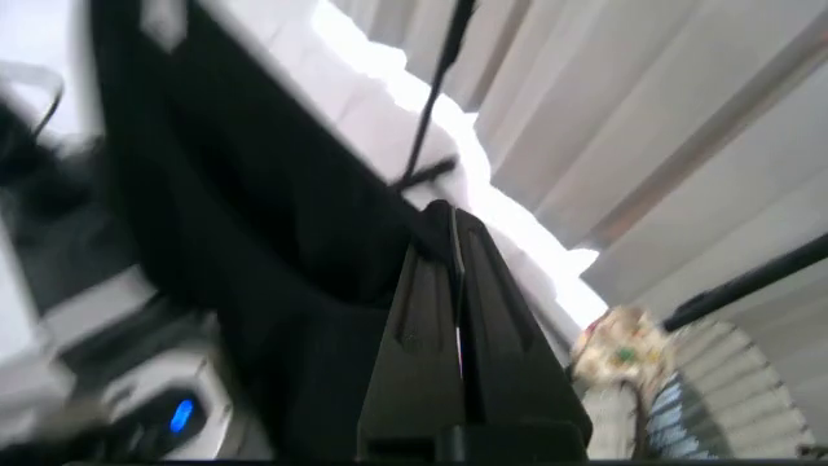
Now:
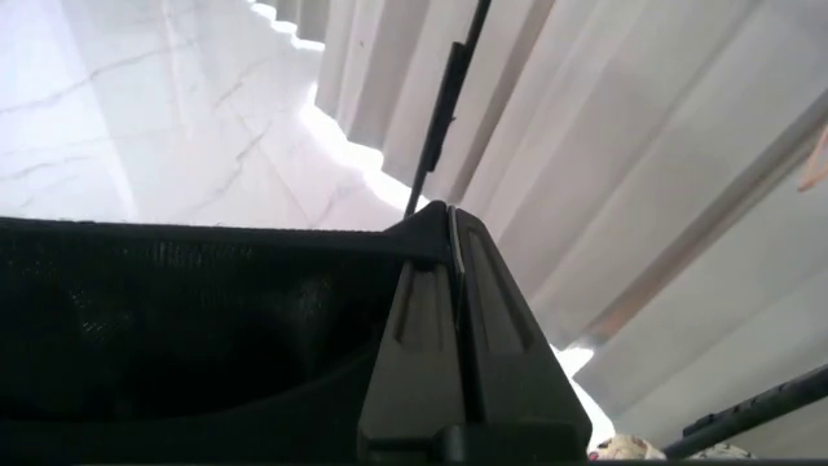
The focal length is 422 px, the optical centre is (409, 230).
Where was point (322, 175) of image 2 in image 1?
[338, 78]
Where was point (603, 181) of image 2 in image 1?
[625, 78]
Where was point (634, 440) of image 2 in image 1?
[633, 312]
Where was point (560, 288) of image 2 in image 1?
[572, 190]
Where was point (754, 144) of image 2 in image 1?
[788, 31]
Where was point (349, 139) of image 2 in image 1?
[370, 37]
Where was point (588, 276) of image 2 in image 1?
[600, 177]
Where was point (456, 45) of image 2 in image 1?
out of view
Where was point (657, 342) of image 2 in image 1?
[662, 239]
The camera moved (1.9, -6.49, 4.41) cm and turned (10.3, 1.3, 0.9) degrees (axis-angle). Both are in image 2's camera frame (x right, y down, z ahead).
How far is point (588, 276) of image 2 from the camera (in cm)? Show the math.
In image 1: (600, 177)
Lens distortion: small
Without the rotation = (600, 177) rotated by (-10.3, -1.3, -0.9) degrees = (587, 250)
Shift in y = 250 - 276 = -26 px
Pixels from centre = 250 - 230 = 20 px
Depth = (focal length * move down - pixels from centre * move ahead) / shift = (422 * (-6.49) - 20 * 4.41) / (-26) = (-2738.78 - 88.2) / (-26) = -2826.98 / (-26) = 108.7 cm
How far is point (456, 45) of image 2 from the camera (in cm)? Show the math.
In image 1: out of view, so can't triangulate
Estimated depth ≈ 76.5 cm
